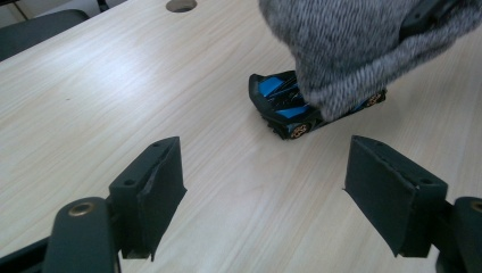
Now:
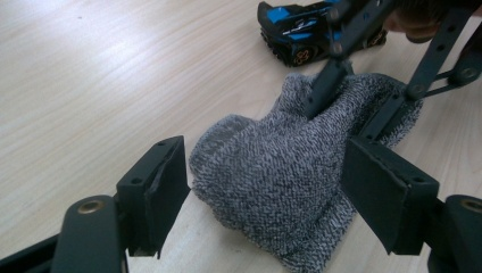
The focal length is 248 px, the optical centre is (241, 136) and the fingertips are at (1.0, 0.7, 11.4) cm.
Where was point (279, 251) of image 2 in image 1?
out of view
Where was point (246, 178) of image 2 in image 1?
out of view
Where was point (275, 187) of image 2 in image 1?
out of view
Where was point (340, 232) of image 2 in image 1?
out of view
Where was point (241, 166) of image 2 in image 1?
out of view
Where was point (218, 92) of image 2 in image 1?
[214, 180]
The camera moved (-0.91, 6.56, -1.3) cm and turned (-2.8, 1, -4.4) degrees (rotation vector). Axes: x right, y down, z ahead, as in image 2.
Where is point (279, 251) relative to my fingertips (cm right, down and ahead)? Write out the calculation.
In image 1: out of view, so can't triangulate
Estimated depth ≈ 14.5 cm
Right of the camera = (x − centre x) × depth ÷ focal length = (279 − 241) × 14.5 ÷ 248 = 2.2 cm
Down from the camera = (y − centre y) × depth ÷ focal length = (251 − 136) × 14.5 ÷ 248 = 6.7 cm
From the fingertips = (right, down, depth) − fingertips = (2.2, 6.7, 14.5) − (1.0, 0.7, 11.4) = (1.2, 6.0, 3.1) cm
Would closing now pinch that exact spot? no
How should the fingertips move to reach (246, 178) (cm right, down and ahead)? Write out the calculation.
In image 1: out of view, so can't triangulate
Estimated depth ≈ 13.8 cm
Right of the camera = (x − centre x) × depth ÷ focal length = (246 − 241) × 13.8 ÷ 248 = 0.3 cm
Down from the camera = (y − centre y) × depth ÷ focal length = (178 − 136) × 13.8 ÷ 248 = 2.3 cm
From the fingertips = (right, down, depth) − fingertips = (0.3, 2.3, 13.8) − (1.0, 0.7, 11.4) = (-0.7, 1.6, 2.4) cm
Would closing now pinch that exact spot? no
